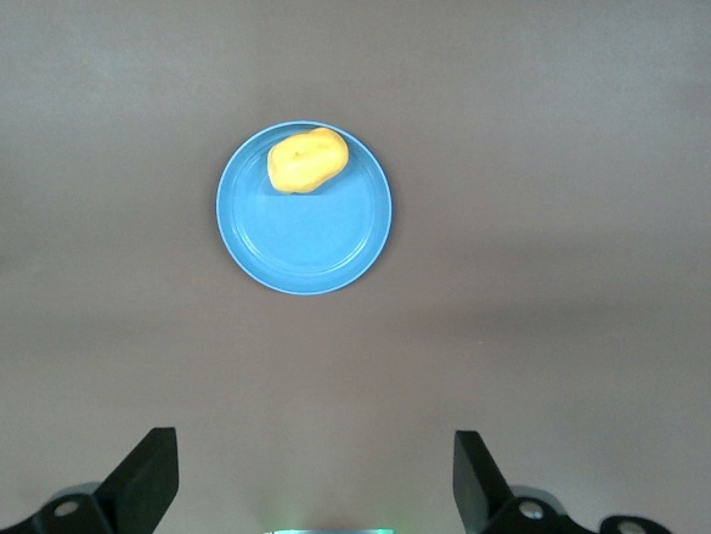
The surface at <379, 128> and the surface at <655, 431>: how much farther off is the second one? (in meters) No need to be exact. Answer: 0.12
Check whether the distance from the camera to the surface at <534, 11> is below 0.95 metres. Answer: yes
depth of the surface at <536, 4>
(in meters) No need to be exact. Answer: 0.51
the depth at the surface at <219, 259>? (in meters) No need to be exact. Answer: 0.57
